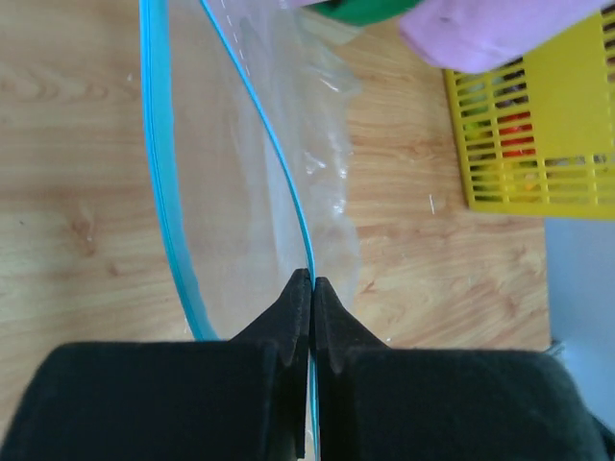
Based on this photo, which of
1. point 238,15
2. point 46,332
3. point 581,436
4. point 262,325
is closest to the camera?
point 581,436

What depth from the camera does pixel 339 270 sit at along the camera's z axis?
394mm

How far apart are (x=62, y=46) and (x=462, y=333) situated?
0.554 meters

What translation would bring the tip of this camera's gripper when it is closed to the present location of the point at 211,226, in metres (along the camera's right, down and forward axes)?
(-0.082, -0.025, 0.157)

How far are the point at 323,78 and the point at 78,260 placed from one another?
0.279 m

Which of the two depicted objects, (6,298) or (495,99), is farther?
(495,99)

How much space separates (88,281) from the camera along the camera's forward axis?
0.822 feet

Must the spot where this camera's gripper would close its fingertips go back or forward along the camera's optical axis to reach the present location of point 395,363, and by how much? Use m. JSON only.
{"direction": "back", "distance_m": 0.116}

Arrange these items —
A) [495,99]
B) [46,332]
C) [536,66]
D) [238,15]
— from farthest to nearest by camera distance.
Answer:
1. [495,99]
2. [536,66]
3. [238,15]
4. [46,332]

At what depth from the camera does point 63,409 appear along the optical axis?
0.100 feet

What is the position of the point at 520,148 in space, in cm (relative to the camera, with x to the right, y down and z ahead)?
(25.2, -10.4, 45.3)

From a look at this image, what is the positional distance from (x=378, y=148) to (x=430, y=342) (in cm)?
26.2

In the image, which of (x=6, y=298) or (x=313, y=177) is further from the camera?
(x=313, y=177)

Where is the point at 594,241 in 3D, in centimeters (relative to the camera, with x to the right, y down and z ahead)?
(55.2, 1.5, 72.8)

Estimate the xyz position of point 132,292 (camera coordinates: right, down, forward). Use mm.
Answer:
(-130, 42, 267)

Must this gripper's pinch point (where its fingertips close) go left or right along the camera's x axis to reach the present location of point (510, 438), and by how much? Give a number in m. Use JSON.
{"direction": "right", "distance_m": 0.017}

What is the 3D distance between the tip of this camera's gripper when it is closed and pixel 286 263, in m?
0.204

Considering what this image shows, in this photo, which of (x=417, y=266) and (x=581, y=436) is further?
(x=417, y=266)

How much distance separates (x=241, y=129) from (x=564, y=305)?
30.86 inches

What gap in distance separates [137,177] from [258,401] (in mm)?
273

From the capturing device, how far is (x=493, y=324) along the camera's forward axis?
60.2 centimetres

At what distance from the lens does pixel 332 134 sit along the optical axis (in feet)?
1.283

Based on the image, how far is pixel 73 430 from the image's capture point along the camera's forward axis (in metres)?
0.030

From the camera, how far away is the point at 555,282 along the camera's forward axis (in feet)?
2.577

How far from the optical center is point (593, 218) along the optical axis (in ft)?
1.346

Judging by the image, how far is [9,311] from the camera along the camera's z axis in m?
0.224

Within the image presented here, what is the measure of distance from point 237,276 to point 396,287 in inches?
8.33
